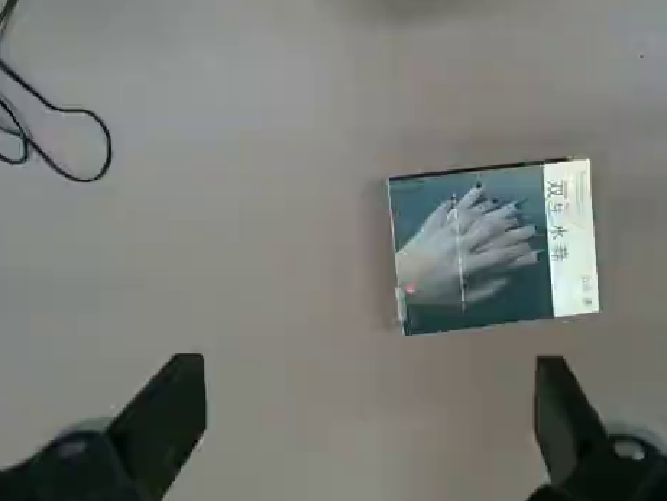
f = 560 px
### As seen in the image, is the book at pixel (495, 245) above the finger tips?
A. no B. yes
B

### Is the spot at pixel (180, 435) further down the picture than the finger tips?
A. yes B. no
A

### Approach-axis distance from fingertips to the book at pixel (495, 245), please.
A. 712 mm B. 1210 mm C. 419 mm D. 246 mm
C

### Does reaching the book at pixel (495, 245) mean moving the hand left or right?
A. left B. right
B

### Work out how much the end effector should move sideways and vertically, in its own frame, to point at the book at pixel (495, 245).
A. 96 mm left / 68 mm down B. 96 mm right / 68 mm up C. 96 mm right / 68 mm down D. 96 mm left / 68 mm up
C

